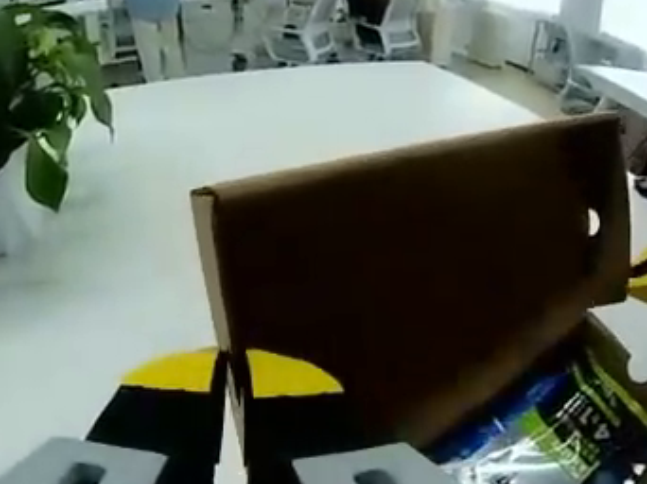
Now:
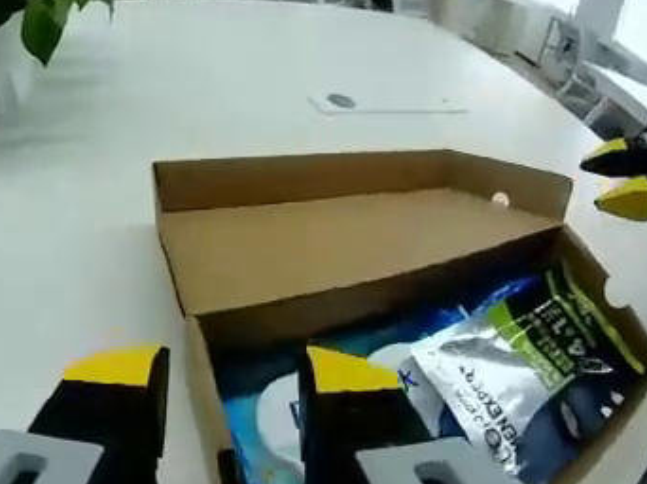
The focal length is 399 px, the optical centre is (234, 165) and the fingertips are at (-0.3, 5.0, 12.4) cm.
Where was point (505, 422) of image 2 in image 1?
out of view
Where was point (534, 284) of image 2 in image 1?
[562, 380]
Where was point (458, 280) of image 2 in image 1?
[495, 397]
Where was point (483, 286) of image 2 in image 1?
[516, 395]
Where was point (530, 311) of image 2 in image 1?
[559, 408]
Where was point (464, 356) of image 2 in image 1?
[500, 469]
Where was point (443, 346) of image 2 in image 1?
[482, 465]
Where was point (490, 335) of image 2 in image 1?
[523, 443]
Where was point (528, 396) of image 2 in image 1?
out of view
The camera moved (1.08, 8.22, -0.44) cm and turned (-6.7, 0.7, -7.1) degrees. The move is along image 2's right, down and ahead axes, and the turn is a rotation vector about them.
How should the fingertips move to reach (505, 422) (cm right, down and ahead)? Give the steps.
Match in image 1: out of view, so can't triangulate
Depth: about 13.8 cm
Right of the camera: about 14.0 cm
Down from the camera: about 13.3 cm
From the fingertips = (right, down, depth) - fingertips = (14.0, 13.3, 13.8) - (-0.3, 5.0, 12.4) = (14.3, 8.3, 1.4) cm
If I closed now, would that point be between the fingertips? no
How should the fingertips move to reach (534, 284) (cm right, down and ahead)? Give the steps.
Match in image 1: (562, 380)
Lens distortion: too large to triangulate
Depth: about 21.1 cm
Right of the camera: about 20.9 cm
Down from the camera: about 8.3 cm
From the fingertips = (right, down, depth) - fingertips = (20.9, 8.3, 21.1) - (-0.3, 5.0, 12.4) = (21.2, 3.3, 8.7) cm
If I closed now, would that point be between the fingertips? no
